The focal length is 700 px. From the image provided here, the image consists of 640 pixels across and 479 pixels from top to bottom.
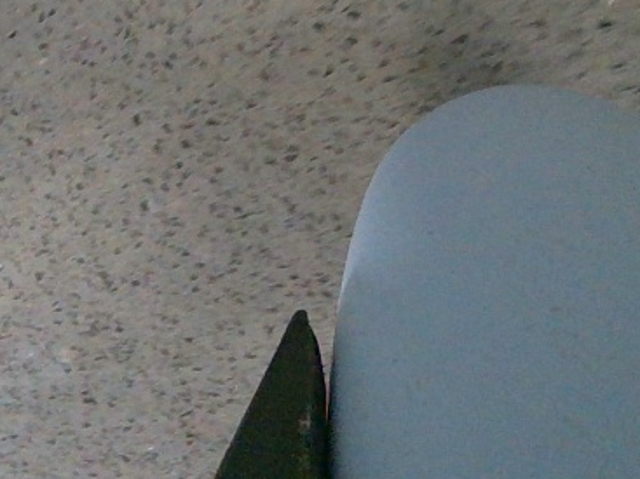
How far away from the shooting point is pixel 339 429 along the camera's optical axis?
0.258 ft

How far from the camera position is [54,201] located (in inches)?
8.11

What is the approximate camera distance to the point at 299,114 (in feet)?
0.572

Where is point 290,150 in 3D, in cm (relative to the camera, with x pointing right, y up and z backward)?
(-0.8, 2.3, -17.8)

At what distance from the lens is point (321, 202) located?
0.181m

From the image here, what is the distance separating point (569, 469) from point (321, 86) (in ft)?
0.394

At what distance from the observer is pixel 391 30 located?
16.1 cm

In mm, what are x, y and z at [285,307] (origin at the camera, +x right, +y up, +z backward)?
(-10, -19, -195)

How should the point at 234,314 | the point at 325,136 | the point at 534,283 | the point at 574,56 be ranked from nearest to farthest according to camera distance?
the point at 534,283, the point at 574,56, the point at 325,136, the point at 234,314

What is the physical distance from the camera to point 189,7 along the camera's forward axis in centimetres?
17.3

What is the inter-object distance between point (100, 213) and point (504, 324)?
15.2 centimetres

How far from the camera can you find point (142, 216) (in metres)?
0.198

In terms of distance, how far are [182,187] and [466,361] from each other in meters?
0.130

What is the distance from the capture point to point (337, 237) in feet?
0.600

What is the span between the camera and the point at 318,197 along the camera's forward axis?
18.1 cm

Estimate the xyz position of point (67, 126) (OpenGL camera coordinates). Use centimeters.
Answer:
(-7.4, 3.3, -19.6)

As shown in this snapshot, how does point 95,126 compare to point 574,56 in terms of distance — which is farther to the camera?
point 95,126

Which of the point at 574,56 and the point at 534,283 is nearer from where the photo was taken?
the point at 534,283

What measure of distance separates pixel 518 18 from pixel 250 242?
3.47 inches

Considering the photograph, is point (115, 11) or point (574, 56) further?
point (115, 11)

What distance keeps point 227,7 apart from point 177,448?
13.8 cm

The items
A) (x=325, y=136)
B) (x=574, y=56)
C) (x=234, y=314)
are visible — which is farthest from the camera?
(x=234, y=314)
